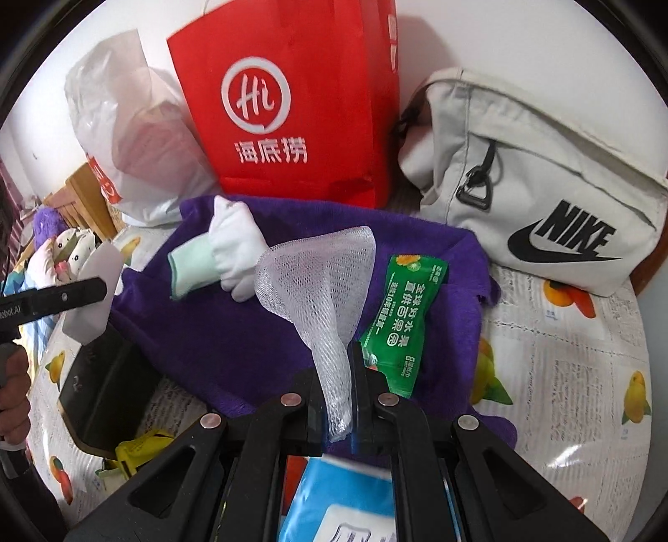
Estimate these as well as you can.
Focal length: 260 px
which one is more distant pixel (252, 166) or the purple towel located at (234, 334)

pixel (252, 166)

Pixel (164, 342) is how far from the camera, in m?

~0.195 m

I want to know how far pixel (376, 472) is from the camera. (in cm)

~9.6 cm

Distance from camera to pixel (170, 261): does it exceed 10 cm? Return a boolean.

true

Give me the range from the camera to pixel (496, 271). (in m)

~0.231 m

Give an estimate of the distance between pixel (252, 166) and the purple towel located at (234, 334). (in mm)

~188 mm

